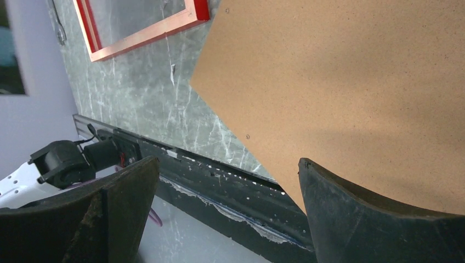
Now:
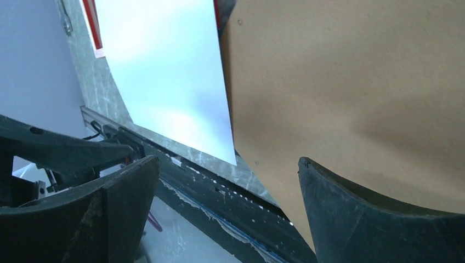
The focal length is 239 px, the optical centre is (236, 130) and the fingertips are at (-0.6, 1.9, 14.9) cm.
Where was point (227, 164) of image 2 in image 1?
[221, 146]
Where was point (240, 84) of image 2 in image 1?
[229, 64]
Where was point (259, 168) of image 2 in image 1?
[250, 142]
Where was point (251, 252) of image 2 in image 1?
[247, 230]
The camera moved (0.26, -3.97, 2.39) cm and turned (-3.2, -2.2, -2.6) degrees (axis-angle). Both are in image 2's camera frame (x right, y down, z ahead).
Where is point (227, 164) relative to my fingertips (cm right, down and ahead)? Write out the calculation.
Match in image 1: (221, 146)
Lens distortion: small
With the camera's turn undone = (221, 146) rotated by (3.2, 2.2, 2.6) degrees = (230, 132)
Disparity in y = 132 - 164 = -32 px
Pixels from centre = 132 - 130 = 2 px
Depth = (focal length · move down - pixels from centre · move ahead) / disparity = (239 · (-3.97) - 2 · 2.39) / (-32) = (-948.83 - 4.78) / (-32) = -953.61 / (-32) = 29.8 cm
Right of the camera = (x - centre x) · depth / focal length = (227 - 236) · 29.8 / 239 = -1.1 cm
Down from the camera = (y - centre y) · depth / focal length = (164 - 130) · 29.8 / 239 = 4.2 cm
Offset = (right, down, depth) - fingertips = (-1.1, 4.2, 29.8) - (-0.6, 1.9, 14.9) = (-0.5, 2.3, 14.9) cm
Between the fingers? no
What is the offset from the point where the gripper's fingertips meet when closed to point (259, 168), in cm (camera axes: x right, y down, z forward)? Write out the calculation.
Match in image 1: (250, 142)
Lens distortion: small
With the camera's turn undone = (250, 142) rotated by (3.2, 2.2, 2.6) degrees = (259, 129)
Disparity in y = 129 - 168 = -39 px
Pixels from centre = 129 - 130 = -1 px
Depth = (focal length · move down - pixels from centre · move ahead) / disparity = (239 · (-3.97) - (-1) · 2.39) / (-39) = (-948.83 - (-2.39)) / (-39) = -946.44 / (-39) = 24.3 cm
Right of the camera = (x - centre x) · depth / focal length = (259 - 236) · 24.3 / 239 = 2.3 cm
Down from the camera = (y - centre y) · depth / focal length = (168 - 130) · 24.3 / 239 = 3.9 cm
Offset = (right, down, depth) - fingertips = (2.3, 3.9, 24.3) - (-0.6, 1.9, 14.9) = (2.9, 2.0, 9.4) cm
Between the fingers? no
